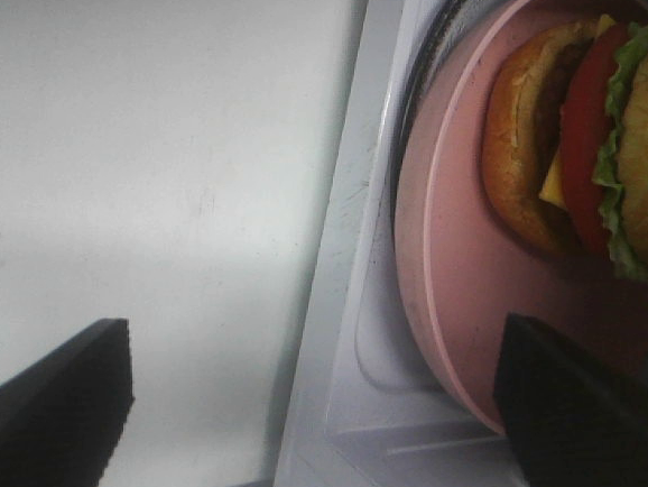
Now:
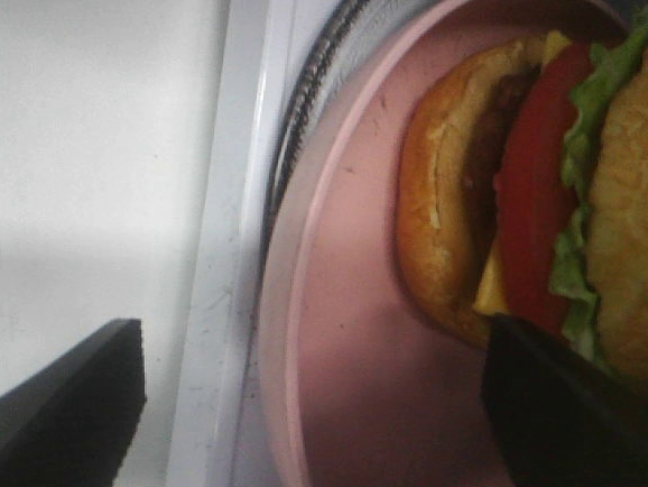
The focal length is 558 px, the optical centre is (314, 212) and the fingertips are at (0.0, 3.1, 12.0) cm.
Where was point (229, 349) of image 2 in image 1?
[365, 223]
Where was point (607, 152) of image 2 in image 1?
[635, 92]
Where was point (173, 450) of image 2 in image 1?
[312, 301]
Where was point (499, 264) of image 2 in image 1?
[559, 165]
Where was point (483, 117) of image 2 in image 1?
[552, 72]
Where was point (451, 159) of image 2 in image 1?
[528, 100]
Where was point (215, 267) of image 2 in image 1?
[354, 170]
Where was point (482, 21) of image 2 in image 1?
[552, 7]
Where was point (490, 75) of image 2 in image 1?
[558, 44]
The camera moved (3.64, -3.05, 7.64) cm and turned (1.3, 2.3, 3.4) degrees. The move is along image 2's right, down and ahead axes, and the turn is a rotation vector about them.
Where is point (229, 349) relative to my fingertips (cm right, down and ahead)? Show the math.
In image 1: (365, 223)
Lens distortion: small
With the camera's turn undone = (365, 223) rotated by (-1.3, -2.3, -3.4) degrees = (343, 233)
Disparity in y = 233 - 349 = -116 px
Pixels from centre = 233 - 212 = 21 px
Depth = (focal length * move down - pixels from centre * move ahead) / disparity = (558 * (-3.05) - 21 * 7.64) / (-116) = (-1701.9 - 160.44) / (-116) = -1862.34 / (-116) = 16.1 cm
Right of the camera = (x - centre x) * depth / focal length = (229 - 314) * 16.1 / 558 = -2.5 cm
Down from the camera = (y - centre y) * depth / focal length = (349 - 212) * 16.1 / 558 = 4.0 cm
Offset = (right, down, depth) - fingertips = (-2.5, 4.0, 16.1) - (0.0, 3.1, 12.0) = (-2.5, 0.9, 4.1) cm
Between the fingers? no
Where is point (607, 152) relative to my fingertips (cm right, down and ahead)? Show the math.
In image 1: (635, 92)
Lens distortion: small
With the camera's turn undone = (635, 92) rotated by (-1.3, -2.3, -3.4) degrees = (597, 90)
Disparity in y = 90 - 152 = -62 px
Pixels from centre = 90 - 212 = -122 px
Depth = (focal length * move down - pixels from centre * move ahead) / disparity = (558 * (-3.05) - (-122) * 7.64) / (-62) = (-1701.9 - (-932.08)) / (-62) = -769.82 / (-62) = 12.4 cm
Right of the camera = (x - centre x) * depth / focal length = (607 - 314) * 12.4 / 558 = 6.5 cm
Down from the camera = (y - centre y) * depth / focal length = (152 - 212) * 12.4 / 558 = -1.3 cm
Offset = (right, down, depth) - fingertips = (6.5, -1.3, 12.4) - (0.0, 3.1, 12.0) = (6.5, -4.4, 0.4) cm
Between the fingers? no
